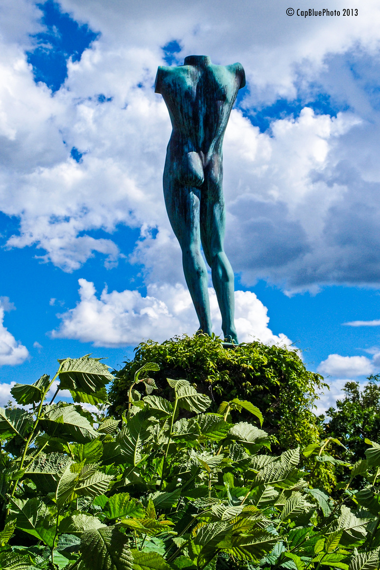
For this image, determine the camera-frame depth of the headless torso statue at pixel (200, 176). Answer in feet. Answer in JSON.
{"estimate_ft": 15.5}

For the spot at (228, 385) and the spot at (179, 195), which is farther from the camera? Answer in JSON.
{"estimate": "spot at (179, 195)"}

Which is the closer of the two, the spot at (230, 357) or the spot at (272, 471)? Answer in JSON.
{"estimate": "spot at (272, 471)"}

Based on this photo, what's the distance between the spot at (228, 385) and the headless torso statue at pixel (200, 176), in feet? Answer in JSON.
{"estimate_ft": 5.1}

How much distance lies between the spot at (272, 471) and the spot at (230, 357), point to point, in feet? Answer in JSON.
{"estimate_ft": 5.9}

